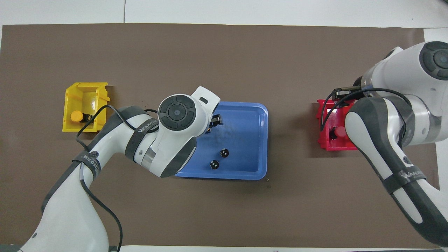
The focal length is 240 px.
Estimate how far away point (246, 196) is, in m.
0.83
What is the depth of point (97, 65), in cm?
88.1
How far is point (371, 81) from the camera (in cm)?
51.2
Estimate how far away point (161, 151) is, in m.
0.46
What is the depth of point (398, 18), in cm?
91.3
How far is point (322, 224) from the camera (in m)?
0.82
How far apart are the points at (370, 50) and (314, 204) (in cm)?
59.7
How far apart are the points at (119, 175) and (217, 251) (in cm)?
42.6
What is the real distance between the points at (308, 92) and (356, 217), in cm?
46.1
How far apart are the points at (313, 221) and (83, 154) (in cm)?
73.4
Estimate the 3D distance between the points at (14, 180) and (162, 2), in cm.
83.2
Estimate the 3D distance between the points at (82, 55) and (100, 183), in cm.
47.2
